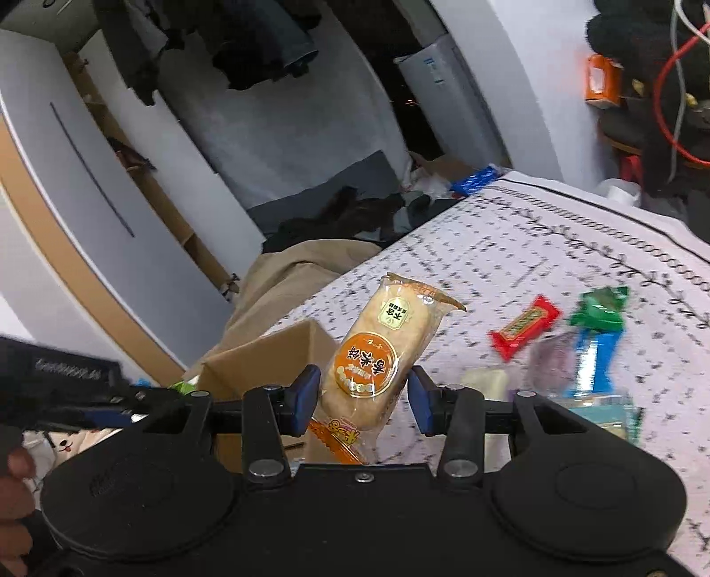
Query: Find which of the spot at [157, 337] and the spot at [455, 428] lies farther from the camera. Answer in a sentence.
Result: The spot at [157, 337] is the farther one.
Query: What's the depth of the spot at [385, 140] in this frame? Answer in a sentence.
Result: It's about 1859 mm away.
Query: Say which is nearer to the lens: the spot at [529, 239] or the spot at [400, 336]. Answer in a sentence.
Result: It's the spot at [400, 336].
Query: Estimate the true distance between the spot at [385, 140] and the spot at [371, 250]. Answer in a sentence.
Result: I'd say 1165 mm.
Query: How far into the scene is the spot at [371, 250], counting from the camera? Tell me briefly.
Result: Somewhere near 1011 mm.
